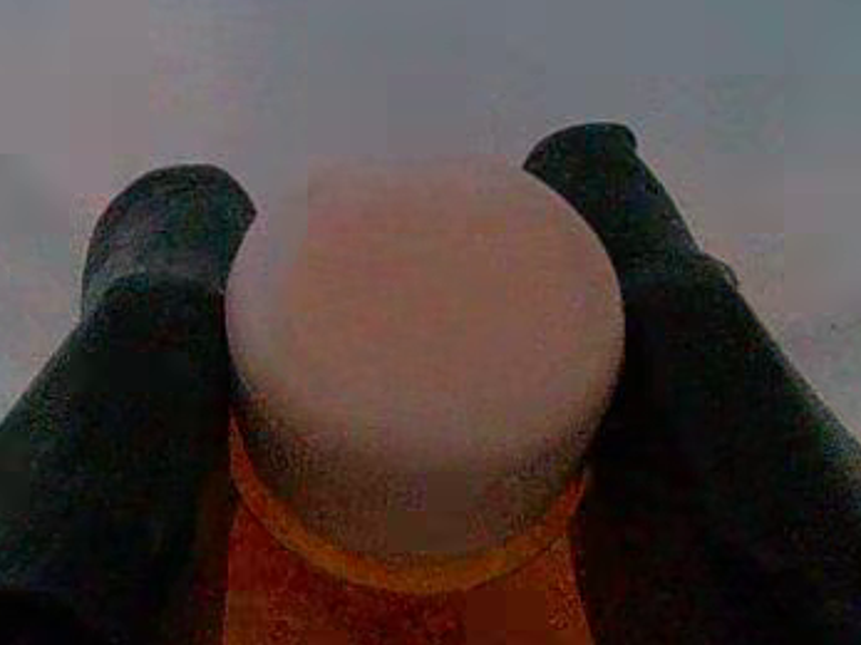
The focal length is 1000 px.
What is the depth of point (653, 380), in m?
0.07
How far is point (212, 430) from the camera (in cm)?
6.6
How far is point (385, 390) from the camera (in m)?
0.07
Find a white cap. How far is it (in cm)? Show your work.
Position in the image: (425, 311)
Endpoints: (420, 168), (430, 557)
Size in the image = √((430 - 420)² + (557 - 168)²) = 389 px
Actual size ≈ 2.8 cm
Distance from the camera = focal length × actual size / size in the image = 1000 × 2.8 / 389 = 7.2 cm
